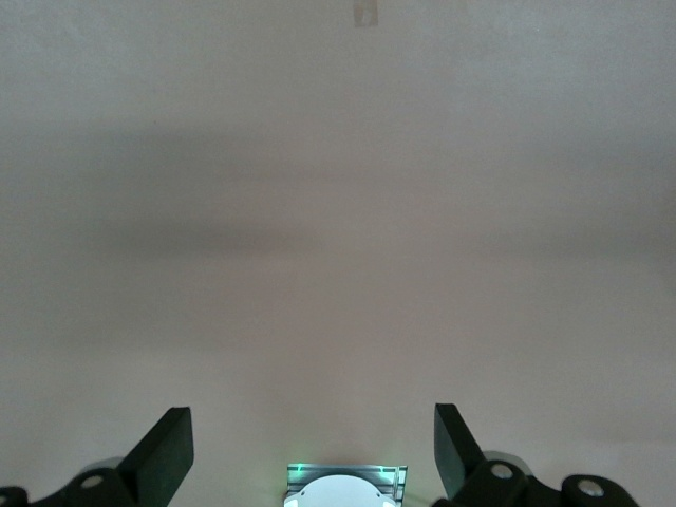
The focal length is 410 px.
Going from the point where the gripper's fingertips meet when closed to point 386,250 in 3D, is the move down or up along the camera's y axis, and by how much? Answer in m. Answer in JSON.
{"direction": "up", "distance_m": 0.071}

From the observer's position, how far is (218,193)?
1.552 feet

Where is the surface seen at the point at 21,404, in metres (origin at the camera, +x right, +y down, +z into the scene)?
(-0.470, 0.215, 0.597)

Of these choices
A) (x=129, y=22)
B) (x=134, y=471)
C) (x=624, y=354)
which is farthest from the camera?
(x=624, y=354)

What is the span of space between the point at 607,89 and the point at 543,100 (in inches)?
2.67

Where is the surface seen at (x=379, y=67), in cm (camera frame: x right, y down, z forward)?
(4.0, -19.7, 42.0)

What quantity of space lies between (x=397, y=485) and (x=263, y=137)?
1.922 ft

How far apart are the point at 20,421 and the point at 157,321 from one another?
0.972ft

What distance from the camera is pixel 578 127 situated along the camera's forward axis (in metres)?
0.446

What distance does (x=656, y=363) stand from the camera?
57.8 cm

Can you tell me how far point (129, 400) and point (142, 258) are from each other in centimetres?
23.8

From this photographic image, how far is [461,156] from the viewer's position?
0.458m

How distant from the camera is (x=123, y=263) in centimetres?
50.8

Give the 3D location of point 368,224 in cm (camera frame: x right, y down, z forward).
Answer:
(3.2, -4.0, 48.9)

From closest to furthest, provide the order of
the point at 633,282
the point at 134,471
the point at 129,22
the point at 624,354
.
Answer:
the point at 134,471
the point at 129,22
the point at 633,282
the point at 624,354

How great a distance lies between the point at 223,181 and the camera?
46.7cm

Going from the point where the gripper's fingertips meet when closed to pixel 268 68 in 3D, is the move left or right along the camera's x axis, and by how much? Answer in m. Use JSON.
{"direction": "left", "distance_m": 0.064}

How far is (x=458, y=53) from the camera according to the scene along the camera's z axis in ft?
1.364

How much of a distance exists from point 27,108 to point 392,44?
0.391m

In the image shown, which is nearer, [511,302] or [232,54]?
[232,54]

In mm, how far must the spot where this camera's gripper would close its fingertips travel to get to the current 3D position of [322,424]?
492

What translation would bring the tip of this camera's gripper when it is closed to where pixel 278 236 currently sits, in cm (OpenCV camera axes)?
(-6.6, -8.9, 33.1)

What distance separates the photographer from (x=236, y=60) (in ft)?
1.368

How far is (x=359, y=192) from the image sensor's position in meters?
0.473

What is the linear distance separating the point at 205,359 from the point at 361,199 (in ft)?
1.026
